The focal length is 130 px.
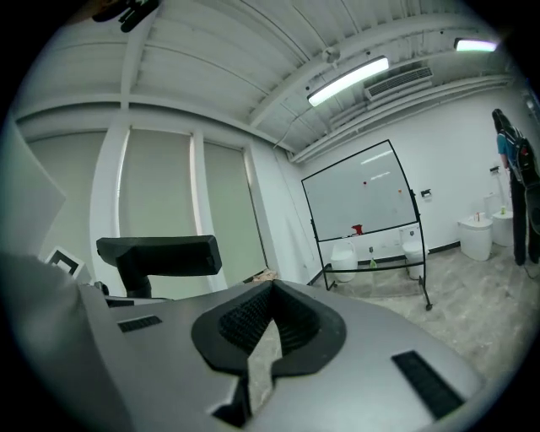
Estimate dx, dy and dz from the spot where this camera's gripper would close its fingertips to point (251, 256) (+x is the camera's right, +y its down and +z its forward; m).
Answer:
(-0.299, 0.528, 1.646)

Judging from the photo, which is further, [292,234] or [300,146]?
[300,146]

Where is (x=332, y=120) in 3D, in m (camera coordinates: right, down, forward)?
(1.231, -1.988, 2.143)

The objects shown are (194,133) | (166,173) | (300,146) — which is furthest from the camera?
(300,146)

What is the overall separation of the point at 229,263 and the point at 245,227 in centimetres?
56.4

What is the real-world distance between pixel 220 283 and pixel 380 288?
2120 mm

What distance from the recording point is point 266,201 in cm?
198.1

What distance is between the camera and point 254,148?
6.983ft

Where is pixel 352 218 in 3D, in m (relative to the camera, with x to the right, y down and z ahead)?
(0.988, 0.036, 1.437)

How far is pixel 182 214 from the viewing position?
125.2 cm

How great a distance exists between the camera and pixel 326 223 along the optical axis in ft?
5.51

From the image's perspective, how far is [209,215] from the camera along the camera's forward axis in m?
1.30

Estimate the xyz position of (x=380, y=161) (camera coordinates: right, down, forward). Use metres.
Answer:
(1.236, -0.628, 1.147)

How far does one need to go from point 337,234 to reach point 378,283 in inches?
43.35

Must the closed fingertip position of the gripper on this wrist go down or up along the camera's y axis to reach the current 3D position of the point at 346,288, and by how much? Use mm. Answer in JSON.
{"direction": "down", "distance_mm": 1112}

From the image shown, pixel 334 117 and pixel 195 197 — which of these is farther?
pixel 334 117

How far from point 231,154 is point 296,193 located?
4.938ft

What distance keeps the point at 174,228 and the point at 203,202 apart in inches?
16.62

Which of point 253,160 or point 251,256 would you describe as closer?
point 251,256

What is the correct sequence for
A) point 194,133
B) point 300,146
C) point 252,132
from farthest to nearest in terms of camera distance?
point 300,146, point 252,132, point 194,133

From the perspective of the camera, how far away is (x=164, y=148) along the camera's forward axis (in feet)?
3.93

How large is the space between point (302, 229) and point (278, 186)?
0.96m

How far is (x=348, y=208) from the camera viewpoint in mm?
1467

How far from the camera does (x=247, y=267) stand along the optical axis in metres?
1.66

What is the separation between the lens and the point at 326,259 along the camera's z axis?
2.74 metres

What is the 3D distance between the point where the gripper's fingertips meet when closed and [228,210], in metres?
1.70

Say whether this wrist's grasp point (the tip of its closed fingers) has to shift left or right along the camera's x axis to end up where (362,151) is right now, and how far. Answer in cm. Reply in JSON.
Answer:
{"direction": "right", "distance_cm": 109.9}
